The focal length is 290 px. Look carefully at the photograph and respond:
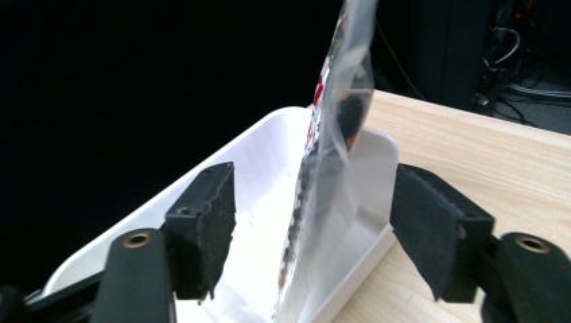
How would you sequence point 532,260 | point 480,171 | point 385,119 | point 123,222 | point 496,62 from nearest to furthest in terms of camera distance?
point 532,260
point 123,222
point 480,171
point 385,119
point 496,62

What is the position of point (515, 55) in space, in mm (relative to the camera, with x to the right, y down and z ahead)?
(1031, -476, 1295)

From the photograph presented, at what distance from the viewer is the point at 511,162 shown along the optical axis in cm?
29.0

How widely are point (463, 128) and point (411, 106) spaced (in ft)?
0.25

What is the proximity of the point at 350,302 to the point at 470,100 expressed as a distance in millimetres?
1243

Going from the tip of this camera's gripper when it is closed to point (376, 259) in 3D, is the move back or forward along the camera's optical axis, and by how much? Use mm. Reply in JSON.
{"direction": "forward", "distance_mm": 113}

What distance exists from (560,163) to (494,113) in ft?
4.29

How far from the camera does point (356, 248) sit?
26.0 cm

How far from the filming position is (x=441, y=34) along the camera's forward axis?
3.611 feet

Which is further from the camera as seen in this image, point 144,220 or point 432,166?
point 432,166

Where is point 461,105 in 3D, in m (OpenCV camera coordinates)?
(0.739, -0.237, 1.213)

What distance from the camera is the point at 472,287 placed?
0.07 metres

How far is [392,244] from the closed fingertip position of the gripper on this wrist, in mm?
168

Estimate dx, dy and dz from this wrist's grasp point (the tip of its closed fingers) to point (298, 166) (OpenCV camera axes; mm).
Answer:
(7, -4, 216)

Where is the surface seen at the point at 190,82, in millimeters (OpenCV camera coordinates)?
(-271, -230, 843)

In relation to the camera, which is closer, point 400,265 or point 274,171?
point 400,265

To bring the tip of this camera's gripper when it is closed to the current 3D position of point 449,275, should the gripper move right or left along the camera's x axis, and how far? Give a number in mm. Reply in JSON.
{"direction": "right", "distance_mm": 31}

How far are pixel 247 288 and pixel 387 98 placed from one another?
1.059ft

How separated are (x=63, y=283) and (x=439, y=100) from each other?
4.554ft

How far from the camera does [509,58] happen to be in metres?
1.28

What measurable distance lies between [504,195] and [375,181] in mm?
121

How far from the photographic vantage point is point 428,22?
1.10 meters

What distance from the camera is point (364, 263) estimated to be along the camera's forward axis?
0.677 feet

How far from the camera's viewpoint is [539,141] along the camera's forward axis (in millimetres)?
300

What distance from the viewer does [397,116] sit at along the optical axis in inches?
15.33

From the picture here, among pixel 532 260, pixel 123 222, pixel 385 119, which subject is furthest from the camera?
pixel 385 119

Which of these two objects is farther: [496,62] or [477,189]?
[496,62]
